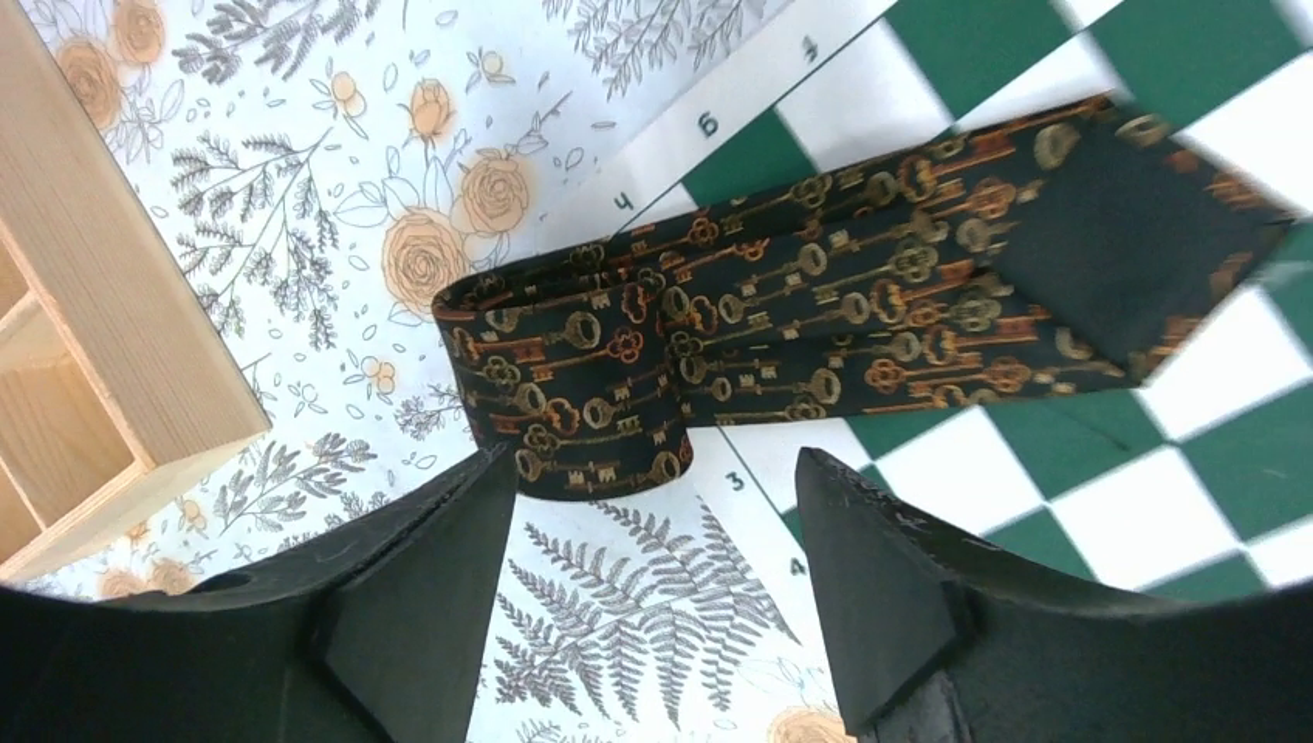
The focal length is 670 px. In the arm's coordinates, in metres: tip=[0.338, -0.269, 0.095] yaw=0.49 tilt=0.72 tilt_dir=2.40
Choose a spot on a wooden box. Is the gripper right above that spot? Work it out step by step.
Wooden box: pixel (129, 409)
Spot straight below the gripper: (718, 390)
Error right in the picture ≈ -0.217 m
Error up in the picture ≈ -0.012 m
Picture right, in the arm's axes = (cos(yaw), sin(yaw)) = (cos(0.49), sin(0.49)) = (0.882, 0.471)
Picture up, in the arm's axes = (-sin(yaw), cos(yaw)) = (-0.471, 0.882)
Move = error right · picture right + error up · picture up = -0.217 · (0.882, 0.471) + (-0.012) · (-0.471, 0.882) = (-0.186, -0.113) m
New position = tip + move = (0.338, -0.269) + (-0.186, -0.113) = (0.152, -0.382) m
Distance to move = √((-0.186)² + (-0.113)²) = 0.218 m
Lined up (within 0.02 m)? 0.218 ≥ 0.02, so no
